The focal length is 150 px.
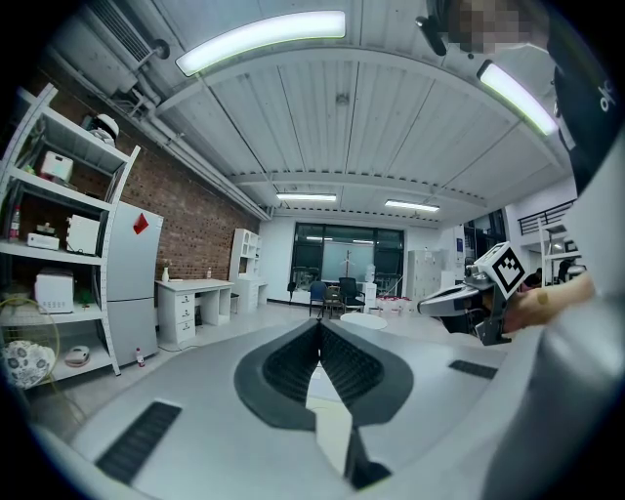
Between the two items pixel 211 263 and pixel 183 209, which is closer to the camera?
pixel 183 209

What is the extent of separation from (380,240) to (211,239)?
177.34 inches

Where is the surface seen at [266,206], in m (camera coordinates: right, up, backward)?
(-1.503, 1.292, -4.344)

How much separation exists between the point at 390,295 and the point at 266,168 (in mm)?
4690

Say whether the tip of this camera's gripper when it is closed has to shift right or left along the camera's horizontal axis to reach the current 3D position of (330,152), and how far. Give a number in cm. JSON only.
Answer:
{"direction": "right", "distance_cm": 23.2}

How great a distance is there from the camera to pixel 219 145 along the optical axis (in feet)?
5.937

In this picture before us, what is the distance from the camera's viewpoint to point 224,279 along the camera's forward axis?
3.029 meters

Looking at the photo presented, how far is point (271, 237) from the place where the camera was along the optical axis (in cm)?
439.6

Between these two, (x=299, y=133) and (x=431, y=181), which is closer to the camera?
(x=299, y=133)

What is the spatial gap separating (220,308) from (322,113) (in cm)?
341.2

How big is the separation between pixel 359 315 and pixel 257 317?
7.261ft

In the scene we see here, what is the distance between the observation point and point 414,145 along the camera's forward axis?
1.558m

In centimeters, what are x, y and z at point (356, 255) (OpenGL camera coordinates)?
(128.9, -22.0, -439.9)

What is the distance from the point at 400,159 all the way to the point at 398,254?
319.1 centimetres

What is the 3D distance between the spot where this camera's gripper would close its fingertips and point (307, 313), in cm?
372.2

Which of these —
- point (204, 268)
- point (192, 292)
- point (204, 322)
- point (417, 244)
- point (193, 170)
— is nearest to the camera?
point (192, 292)

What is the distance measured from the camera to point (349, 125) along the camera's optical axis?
1.473 metres

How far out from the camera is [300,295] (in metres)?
4.139

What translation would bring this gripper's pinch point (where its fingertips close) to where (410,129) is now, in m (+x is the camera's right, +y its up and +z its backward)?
(1.169, 1.516, -1.213)

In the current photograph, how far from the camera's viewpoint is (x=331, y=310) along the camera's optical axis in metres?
3.454

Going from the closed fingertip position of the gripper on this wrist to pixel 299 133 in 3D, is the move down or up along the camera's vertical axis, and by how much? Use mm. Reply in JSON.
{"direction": "up", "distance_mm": 1588}

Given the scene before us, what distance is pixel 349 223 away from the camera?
4401mm

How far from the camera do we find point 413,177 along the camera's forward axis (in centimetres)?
222.0

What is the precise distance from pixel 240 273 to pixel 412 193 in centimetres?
452.5

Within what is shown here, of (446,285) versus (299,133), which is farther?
(446,285)

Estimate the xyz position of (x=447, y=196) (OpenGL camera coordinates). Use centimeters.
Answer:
(260.1, 100.8, -221.7)

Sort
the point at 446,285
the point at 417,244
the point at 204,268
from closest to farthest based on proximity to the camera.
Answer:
the point at 204,268, the point at 446,285, the point at 417,244
